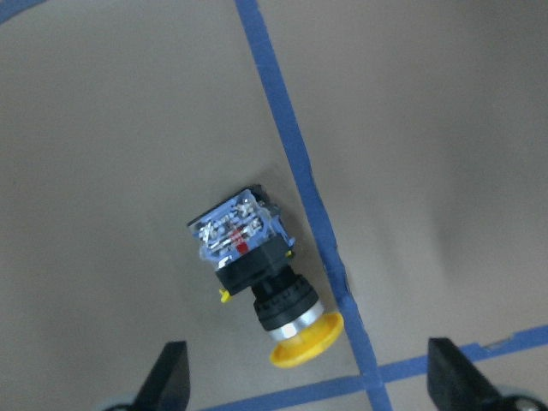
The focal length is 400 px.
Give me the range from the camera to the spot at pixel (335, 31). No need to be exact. 18 cm.
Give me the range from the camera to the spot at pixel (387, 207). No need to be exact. 19 cm.
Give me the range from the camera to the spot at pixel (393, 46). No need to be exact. 18 cm.
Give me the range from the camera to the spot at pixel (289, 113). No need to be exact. 19 cm.
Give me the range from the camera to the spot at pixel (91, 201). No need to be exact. 21 cm.
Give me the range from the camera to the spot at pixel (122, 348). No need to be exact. 22 cm.
